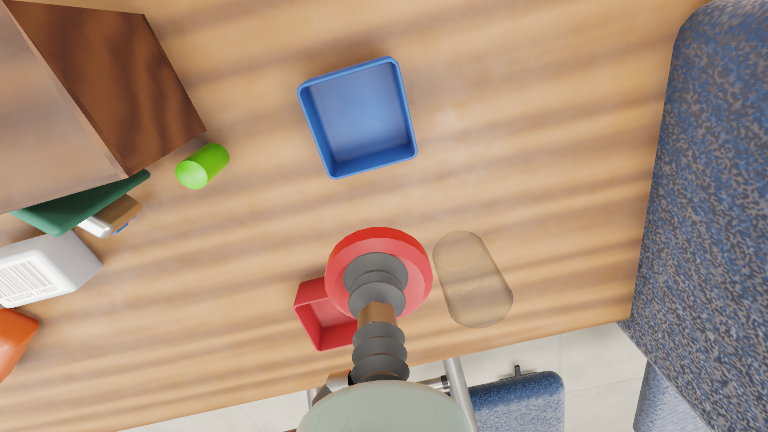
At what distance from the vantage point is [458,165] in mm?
360

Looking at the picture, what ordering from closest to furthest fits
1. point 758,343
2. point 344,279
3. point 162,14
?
1. point 344,279
2. point 162,14
3. point 758,343

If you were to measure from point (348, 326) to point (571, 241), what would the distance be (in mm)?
321

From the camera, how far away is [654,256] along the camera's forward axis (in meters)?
0.410

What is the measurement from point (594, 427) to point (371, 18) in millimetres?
2815

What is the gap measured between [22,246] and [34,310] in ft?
0.463

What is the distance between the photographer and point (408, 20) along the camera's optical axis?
28.9 centimetres

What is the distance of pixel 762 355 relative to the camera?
11.94 inches

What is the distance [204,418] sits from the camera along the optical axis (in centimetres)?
185.4

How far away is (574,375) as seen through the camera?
72.64 inches

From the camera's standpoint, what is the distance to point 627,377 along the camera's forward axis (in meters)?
1.882

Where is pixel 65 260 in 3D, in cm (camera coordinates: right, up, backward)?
(-35.0, -4.9, -35.2)

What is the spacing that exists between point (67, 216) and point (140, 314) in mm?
253

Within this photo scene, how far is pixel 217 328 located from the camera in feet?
1.512

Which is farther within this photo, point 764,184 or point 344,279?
point 764,184

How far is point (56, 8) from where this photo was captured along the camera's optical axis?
0.197 metres

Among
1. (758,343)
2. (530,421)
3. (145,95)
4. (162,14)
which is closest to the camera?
(145,95)

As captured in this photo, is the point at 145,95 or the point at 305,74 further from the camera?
the point at 305,74

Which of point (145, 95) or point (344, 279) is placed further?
point (145, 95)

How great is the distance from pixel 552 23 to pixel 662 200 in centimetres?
24.5

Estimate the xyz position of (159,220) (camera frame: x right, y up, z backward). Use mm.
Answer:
(-261, -5, -373)

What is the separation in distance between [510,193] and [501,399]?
89.2 cm

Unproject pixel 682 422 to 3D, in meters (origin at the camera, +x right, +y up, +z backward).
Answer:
(1.032, -0.714, -1.110)
